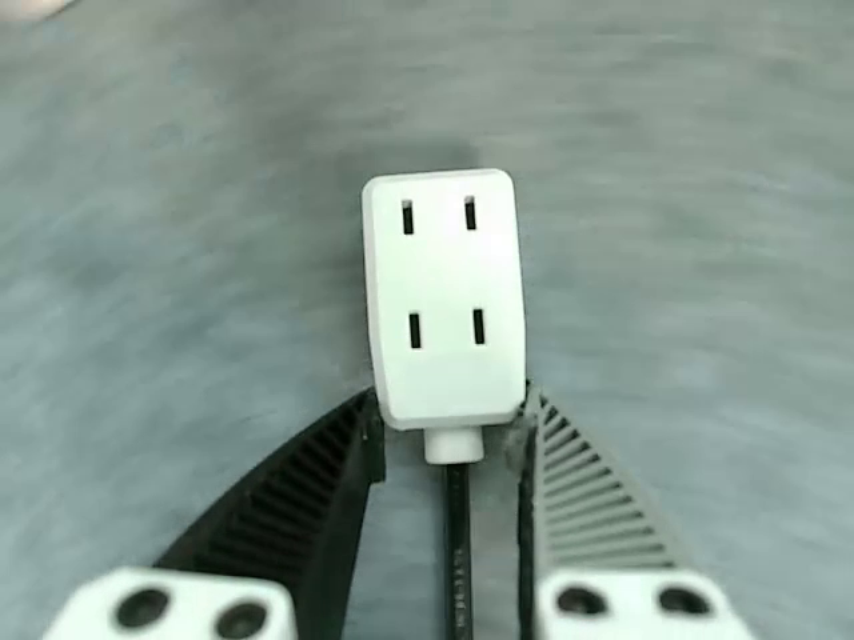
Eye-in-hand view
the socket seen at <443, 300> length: 0.05 metres
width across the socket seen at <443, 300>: 0.03 metres
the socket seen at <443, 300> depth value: 0.12 metres
